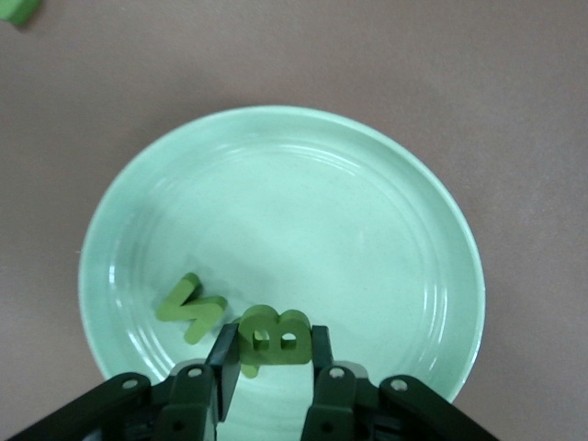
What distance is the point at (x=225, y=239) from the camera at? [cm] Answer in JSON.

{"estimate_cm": 19.0}

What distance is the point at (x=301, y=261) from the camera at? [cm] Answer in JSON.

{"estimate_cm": 19.0}

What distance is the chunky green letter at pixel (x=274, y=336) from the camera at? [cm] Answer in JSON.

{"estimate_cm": 14.8}

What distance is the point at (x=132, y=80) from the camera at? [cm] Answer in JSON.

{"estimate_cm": 17.8}

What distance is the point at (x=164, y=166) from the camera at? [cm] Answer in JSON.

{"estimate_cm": 16.6}

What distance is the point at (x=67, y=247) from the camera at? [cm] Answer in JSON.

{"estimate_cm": 20.2}

